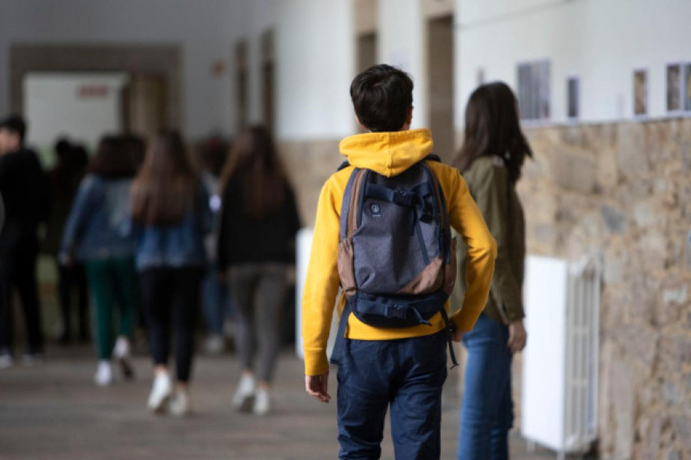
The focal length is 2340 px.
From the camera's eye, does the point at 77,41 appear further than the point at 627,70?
Yes

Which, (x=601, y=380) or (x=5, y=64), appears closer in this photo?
(x=601, y=380)

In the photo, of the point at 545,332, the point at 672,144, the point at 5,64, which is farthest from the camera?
the point at 5,64

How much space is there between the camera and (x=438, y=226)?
5.98m

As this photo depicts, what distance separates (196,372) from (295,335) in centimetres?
223

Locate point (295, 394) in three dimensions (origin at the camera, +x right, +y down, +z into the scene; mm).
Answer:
(-293, 971, 13837)

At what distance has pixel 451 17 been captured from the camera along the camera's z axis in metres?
13.5

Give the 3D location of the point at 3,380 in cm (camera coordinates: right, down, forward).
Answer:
(-217, 96, 1488)

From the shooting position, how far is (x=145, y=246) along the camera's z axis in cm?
1230

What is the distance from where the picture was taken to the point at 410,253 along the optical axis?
19.5ft

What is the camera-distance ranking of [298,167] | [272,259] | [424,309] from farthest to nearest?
1. [298,167]
2. [272,259]
3. [424,309]

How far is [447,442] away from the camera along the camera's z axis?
433 inches

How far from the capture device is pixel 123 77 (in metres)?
32.4

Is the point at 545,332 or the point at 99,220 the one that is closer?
the point at 545,332

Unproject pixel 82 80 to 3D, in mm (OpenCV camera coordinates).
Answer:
(-3676, -2093, 32718)

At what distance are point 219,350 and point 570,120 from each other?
761cm

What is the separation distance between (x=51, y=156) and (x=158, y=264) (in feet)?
57.2

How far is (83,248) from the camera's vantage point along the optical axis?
567 inches

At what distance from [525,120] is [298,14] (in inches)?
336

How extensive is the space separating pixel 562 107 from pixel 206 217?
283 centimetres

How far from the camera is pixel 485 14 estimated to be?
12.0 m

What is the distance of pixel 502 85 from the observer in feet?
25.6

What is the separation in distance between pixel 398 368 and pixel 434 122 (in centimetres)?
785
